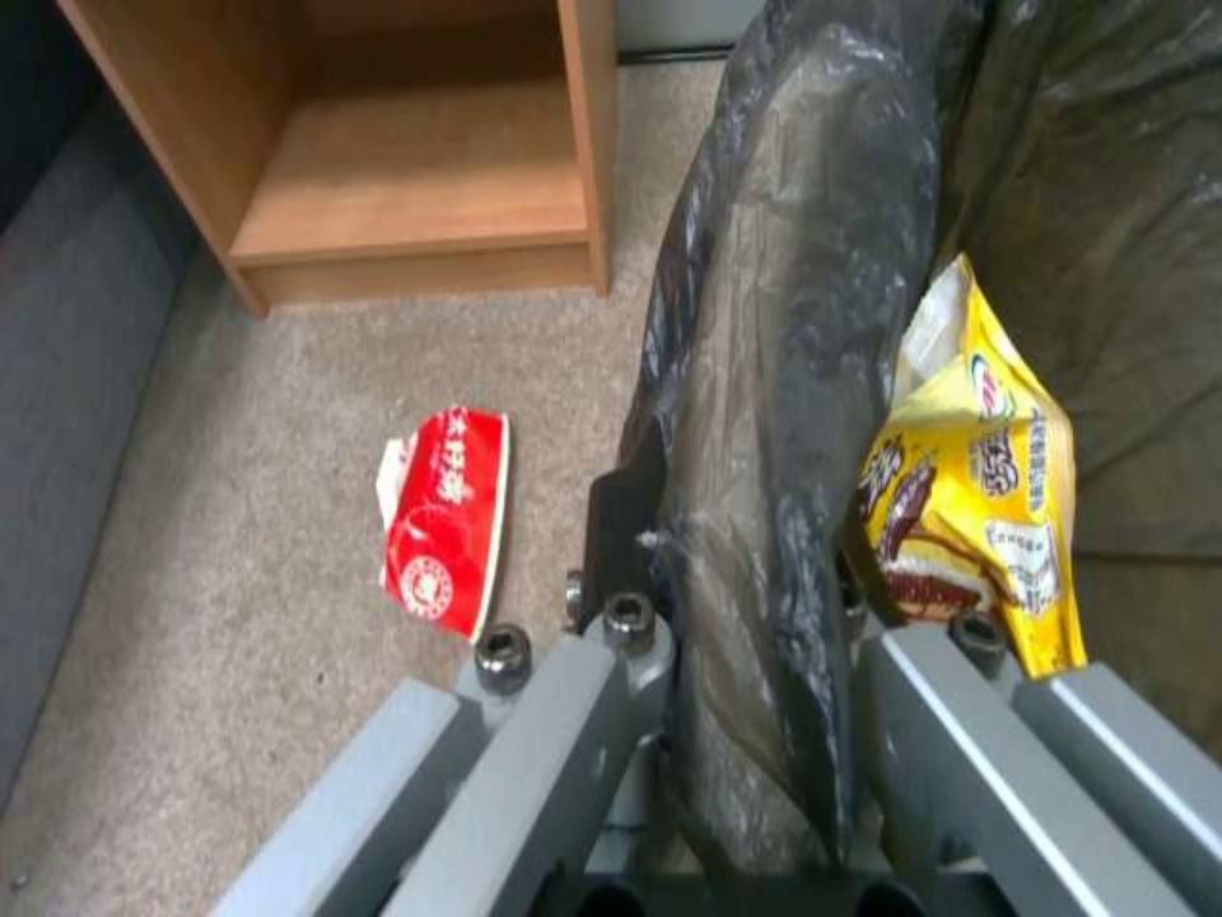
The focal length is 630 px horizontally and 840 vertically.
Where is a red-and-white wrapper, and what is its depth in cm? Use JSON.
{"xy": [444, 515], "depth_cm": 53.0}
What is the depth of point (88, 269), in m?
0.602
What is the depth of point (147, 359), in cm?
67.7
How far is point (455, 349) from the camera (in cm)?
66.2
